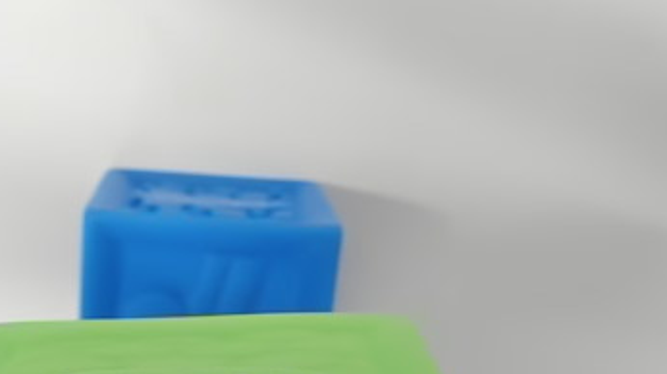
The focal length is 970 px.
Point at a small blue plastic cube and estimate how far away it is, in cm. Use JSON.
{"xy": [178, 241], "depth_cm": 20.2}
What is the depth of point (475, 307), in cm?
25.5
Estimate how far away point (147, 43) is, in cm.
23.8
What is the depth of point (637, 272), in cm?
25.3
